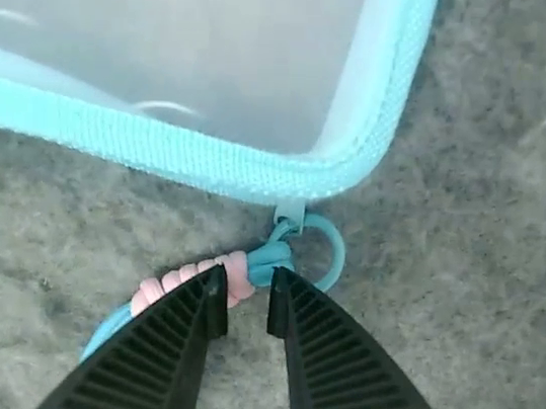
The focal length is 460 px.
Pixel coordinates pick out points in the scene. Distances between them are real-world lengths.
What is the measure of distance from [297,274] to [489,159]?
2.53 inches

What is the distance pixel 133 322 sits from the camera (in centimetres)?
10.2

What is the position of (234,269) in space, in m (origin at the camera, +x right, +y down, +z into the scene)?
(-0.011, 0.019, 0.131)

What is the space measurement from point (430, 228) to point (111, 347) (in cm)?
9.2

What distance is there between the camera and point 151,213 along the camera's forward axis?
13.2 cm

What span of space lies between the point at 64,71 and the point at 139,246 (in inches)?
2.09

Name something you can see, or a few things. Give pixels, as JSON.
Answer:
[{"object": "ring", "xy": [323, 245]}, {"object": "cord", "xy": [202, 266]}]

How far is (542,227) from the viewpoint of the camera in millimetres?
134

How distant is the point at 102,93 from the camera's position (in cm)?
12.8

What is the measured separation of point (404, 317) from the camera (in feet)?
0.449

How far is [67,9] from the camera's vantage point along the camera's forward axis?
0.411 feet

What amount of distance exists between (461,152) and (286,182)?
58 mm

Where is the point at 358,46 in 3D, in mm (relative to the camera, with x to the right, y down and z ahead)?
(22, -41, 120)

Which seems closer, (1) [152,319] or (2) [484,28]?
(1) [152,319]

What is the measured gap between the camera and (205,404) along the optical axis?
13.9 cm

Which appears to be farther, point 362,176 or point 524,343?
point 524,343

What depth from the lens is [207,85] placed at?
128 millimetres
